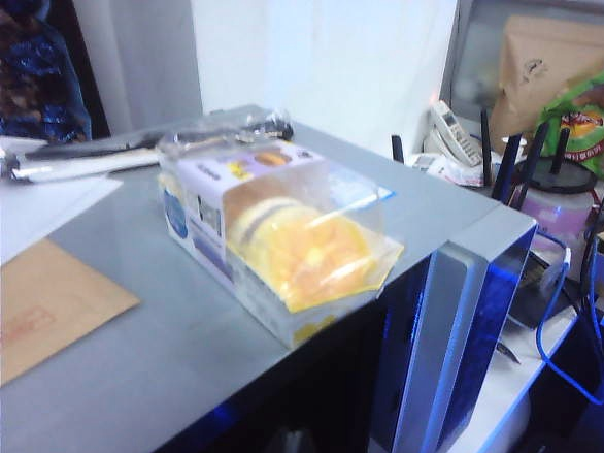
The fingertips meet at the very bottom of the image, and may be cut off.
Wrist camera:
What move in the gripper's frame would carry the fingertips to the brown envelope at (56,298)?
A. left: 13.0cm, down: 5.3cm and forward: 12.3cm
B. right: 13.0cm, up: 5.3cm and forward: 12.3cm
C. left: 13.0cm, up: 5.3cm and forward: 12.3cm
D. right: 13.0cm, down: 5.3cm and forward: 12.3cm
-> A. left: 13.0cm, down: 5.3cm and forward: 12.3cm
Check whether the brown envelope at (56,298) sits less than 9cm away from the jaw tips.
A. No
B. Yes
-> A. No
